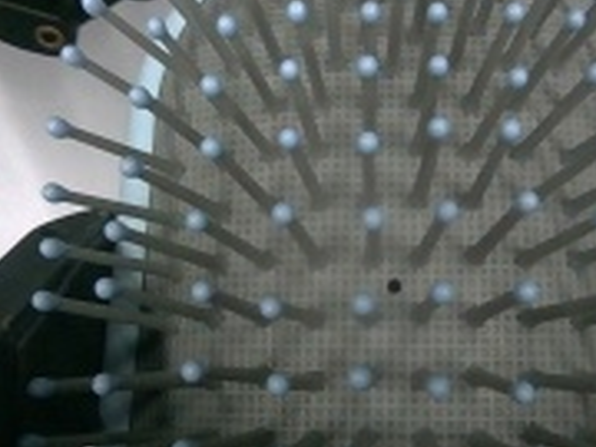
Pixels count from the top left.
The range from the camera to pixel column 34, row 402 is 0.074 m.
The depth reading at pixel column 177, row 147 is 0.088 m.
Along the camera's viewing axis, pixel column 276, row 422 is 0.080 m out.
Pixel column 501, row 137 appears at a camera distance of 0.080 m.
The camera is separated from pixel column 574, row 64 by 0.085 m.
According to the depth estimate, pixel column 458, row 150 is 0.083 m from the camera.
